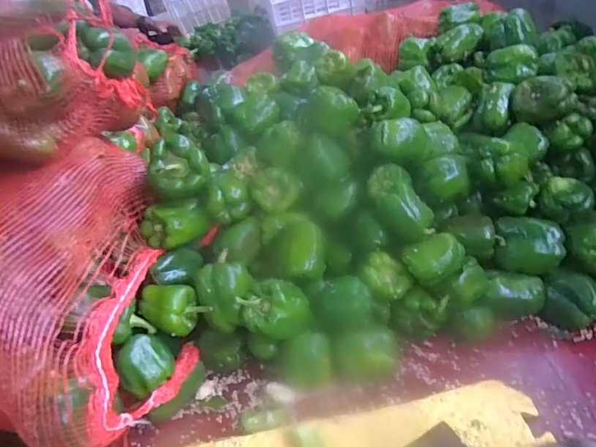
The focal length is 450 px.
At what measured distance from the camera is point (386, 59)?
97.1cm

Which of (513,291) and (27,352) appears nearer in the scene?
(27,352)

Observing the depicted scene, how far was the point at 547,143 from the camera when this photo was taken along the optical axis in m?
0.658

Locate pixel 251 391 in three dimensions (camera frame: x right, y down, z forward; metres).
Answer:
(-0.065, 0.232, 0.622)

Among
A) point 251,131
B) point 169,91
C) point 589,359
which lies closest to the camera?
point 589,359

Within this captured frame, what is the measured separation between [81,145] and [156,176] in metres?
0.119

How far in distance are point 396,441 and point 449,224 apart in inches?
11.91

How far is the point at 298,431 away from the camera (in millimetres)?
548

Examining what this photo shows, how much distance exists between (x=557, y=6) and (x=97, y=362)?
4.399 feet

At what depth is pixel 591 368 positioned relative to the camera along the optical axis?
0.587m

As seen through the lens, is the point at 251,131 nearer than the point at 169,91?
Yes

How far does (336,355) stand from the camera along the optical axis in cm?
60.7

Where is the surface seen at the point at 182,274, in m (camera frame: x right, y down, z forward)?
(-0.166, 0.073, 0.649)

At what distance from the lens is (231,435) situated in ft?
1.866

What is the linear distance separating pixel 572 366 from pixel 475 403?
150 mm

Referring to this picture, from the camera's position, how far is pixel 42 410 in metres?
0.419

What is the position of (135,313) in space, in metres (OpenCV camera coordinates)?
(-0.213, 0.118, 0.588)

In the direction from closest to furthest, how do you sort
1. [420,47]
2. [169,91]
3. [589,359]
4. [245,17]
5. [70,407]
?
[70,407] < [589,359] < [420,47] < [169,91] < [245,17]

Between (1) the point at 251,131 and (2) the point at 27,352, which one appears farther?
(1) the point at 251,131

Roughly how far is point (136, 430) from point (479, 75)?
0.723 m

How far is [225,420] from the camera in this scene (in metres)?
0.589

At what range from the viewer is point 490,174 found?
2.083 ft

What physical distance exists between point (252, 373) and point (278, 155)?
1.071ft
